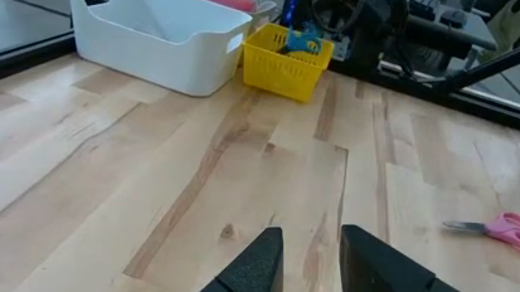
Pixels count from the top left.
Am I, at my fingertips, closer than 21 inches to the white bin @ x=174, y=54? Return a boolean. true
